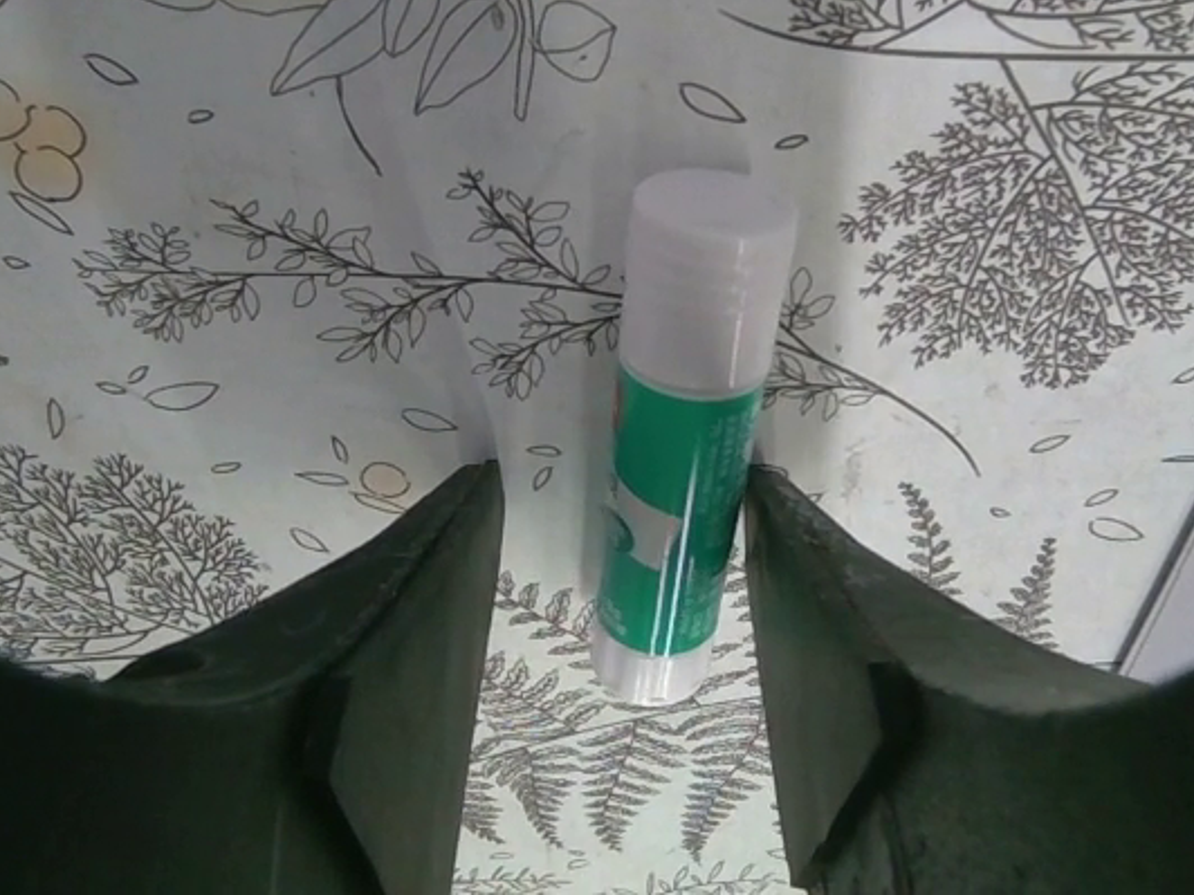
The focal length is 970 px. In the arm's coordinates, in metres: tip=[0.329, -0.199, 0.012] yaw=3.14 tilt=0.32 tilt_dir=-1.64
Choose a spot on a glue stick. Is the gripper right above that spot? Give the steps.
Glue stick: at (710, 220)
Going straight down, the gripper lands at: (618, 488)
Offset right in the picture ≈ 0.011 m
Offset up in the picture ≈ 0.048 m
Picture right, in the arm's axes = (cos(yaw), sin(yaw)) = (cos(3.14), sin(3.14)) = (-1.000, 0.002)
Picture up, in the arm's axes = (-sin(yaw), cos(yaw)) = (-0.002, -1.000)
Move = offset right × picture right + offset up × picture up = 0.011 × (-1.000, 0.002) + 0.048 × (-0.002, -1.000) = (-0.011, -0.048) m
New position = tip + move = (0.329, -0.199) + (-0.011, -0.048) = (0.318, -0.247) m
Length of the move = √((-0.011)² + (-0.048)²) = 0.049 m
Lined up (within 0.02 m)? 0.049 ≥ 0.02, so no
